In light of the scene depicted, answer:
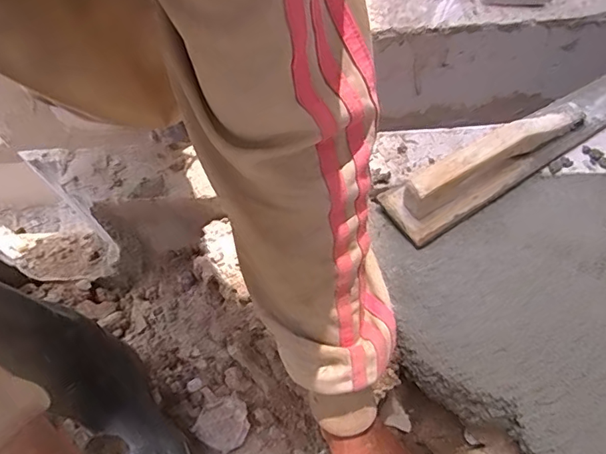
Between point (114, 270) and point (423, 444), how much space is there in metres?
0.525

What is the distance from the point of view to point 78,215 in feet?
3.883

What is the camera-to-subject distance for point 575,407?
445 mm

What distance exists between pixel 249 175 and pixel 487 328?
327 mm

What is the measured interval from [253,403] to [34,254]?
49.0 centimetres

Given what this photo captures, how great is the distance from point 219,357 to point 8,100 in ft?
2.047

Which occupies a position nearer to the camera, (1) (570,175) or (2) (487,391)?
(2) (487,391)

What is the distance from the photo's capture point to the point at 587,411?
441 millimetres

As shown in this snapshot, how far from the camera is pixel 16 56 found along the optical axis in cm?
50.9

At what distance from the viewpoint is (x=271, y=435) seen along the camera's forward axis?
24.93 inches

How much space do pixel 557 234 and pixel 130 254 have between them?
1.927 ft

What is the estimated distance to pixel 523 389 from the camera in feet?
1.510

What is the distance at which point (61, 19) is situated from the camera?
52.6 cm

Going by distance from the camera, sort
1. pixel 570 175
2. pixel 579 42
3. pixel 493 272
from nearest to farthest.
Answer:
1. pixel 493 272
2. pixel 570 175
3. pixel 579 42

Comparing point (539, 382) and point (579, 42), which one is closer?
point (539, 382)

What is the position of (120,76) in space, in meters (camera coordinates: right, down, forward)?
(-0.210, -0.175, 0.596)

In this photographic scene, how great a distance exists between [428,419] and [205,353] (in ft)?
1.054

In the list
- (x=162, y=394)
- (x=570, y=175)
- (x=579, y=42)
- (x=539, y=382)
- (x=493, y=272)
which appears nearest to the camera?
(x=539, y=382)

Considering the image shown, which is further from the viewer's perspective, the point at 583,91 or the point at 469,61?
the point at 469,61

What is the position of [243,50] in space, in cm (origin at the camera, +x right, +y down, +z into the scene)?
(-2.7, -8.2, 23.3)

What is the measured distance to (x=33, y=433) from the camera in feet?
0.929

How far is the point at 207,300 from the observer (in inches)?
27.82

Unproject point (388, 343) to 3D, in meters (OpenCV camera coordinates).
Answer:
(0.067, 0.090, 0.379)
